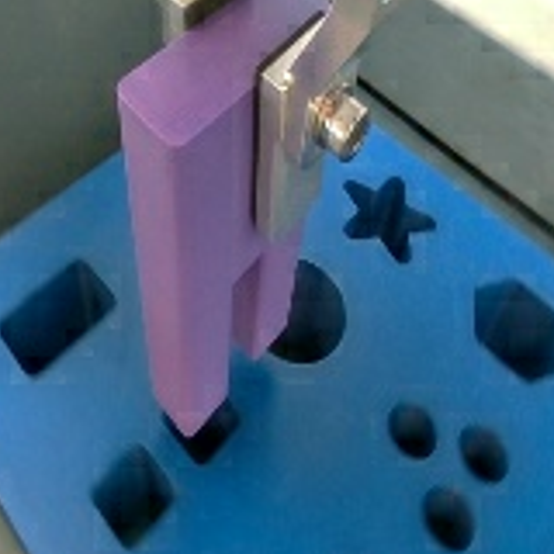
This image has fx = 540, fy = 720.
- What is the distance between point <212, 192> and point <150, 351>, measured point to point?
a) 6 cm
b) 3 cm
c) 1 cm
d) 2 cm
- a
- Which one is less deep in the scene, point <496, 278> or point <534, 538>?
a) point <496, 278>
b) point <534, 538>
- b
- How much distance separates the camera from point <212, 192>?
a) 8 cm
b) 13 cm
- b
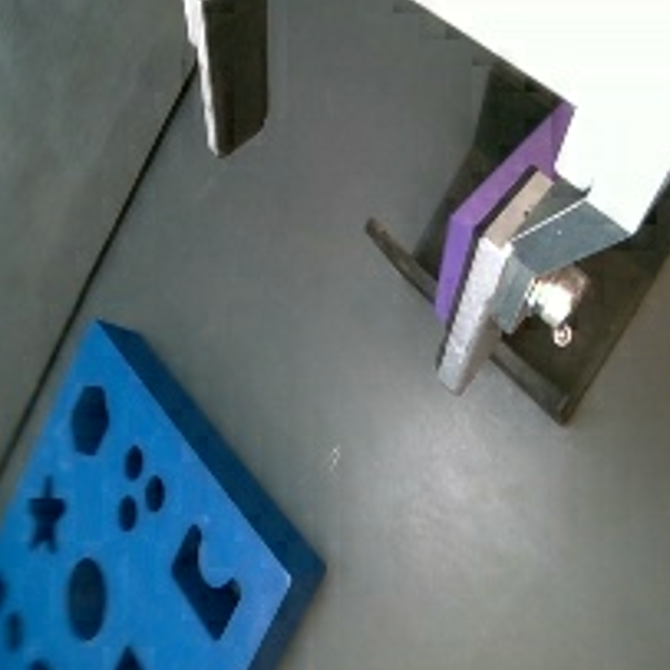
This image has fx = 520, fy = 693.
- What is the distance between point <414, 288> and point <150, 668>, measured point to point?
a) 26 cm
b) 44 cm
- a
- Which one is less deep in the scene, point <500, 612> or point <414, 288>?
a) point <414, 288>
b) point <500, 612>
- b
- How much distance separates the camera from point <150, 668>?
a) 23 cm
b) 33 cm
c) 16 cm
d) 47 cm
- b
